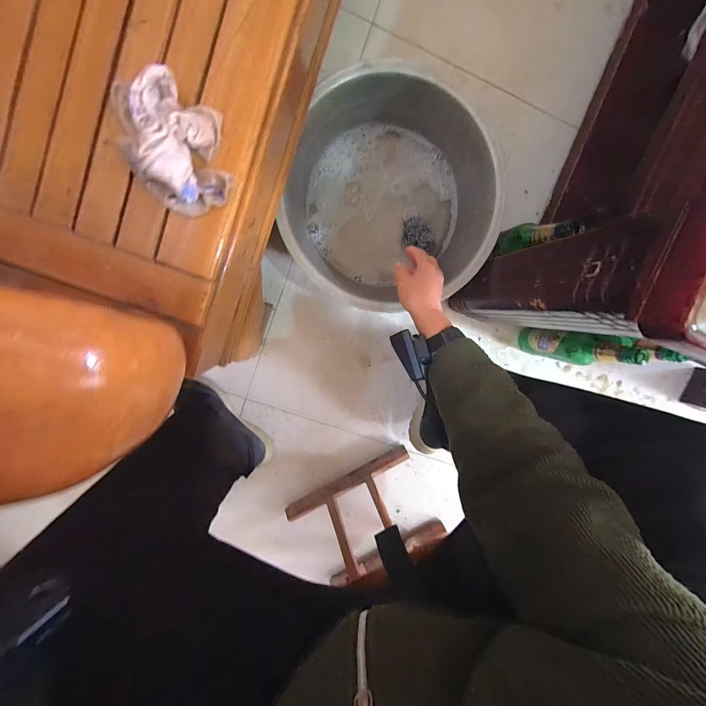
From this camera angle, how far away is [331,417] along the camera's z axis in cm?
75.3

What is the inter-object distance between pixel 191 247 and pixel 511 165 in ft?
2.31

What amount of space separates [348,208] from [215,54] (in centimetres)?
36.1

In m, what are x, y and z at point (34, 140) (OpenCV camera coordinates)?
(-0.316, -0.211, 0.314)

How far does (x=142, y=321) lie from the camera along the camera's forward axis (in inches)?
8.38

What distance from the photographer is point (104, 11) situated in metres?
0.30

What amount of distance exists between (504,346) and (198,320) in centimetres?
68.0

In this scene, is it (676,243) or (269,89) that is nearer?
(676,243)

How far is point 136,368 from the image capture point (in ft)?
0.64

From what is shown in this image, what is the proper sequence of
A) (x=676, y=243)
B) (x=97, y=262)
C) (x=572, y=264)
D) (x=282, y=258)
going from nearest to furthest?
(x=676, y=243) < (x=97, y=262) < (x=572, y=264) < (x=282, y=258)

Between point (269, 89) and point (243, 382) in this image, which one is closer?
point (269, 89)

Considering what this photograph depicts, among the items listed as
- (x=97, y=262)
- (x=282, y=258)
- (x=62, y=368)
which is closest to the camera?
(x=62, y=368)

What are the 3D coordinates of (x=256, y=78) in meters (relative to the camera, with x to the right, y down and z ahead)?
(-0.098, -0.279, 0.321)

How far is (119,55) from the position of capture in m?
0.30

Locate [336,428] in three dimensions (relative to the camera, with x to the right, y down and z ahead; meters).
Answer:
(-0.040, 0.180, 0.758)

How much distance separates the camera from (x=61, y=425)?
165 millimetres

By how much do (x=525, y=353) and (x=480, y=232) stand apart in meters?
0.33

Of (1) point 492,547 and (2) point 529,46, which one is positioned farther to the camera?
(2) point 529,46

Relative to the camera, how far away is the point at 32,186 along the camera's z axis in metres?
0.32

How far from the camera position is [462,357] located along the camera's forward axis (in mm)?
383

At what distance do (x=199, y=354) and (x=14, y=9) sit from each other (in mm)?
367

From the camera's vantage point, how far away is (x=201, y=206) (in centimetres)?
32.5

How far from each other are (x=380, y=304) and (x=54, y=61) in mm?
483
